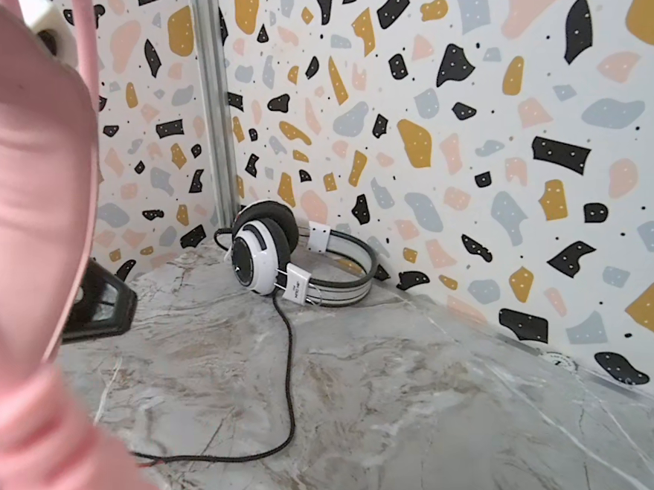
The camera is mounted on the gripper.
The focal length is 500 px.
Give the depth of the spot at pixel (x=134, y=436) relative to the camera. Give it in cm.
49.2cm
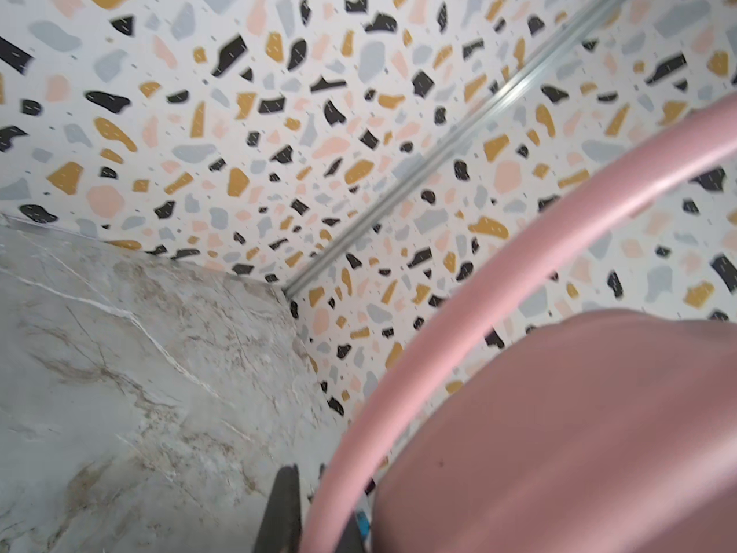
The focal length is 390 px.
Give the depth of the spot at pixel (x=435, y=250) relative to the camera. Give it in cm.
85.3cm
